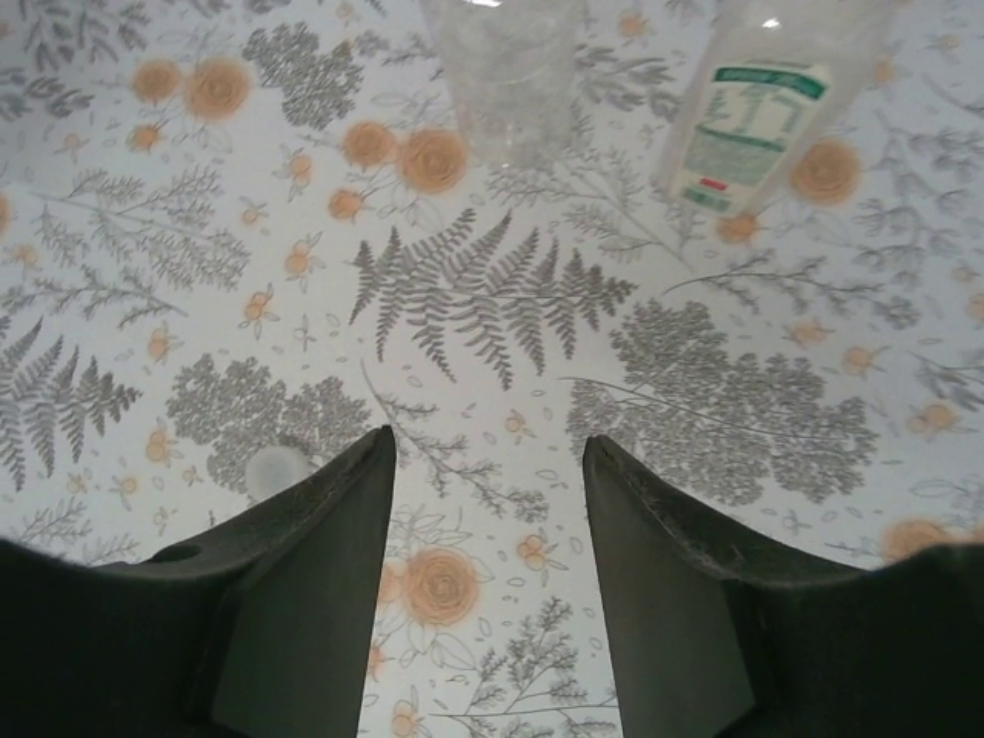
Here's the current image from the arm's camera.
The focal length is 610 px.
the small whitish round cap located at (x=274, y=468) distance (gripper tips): 22.3 cm
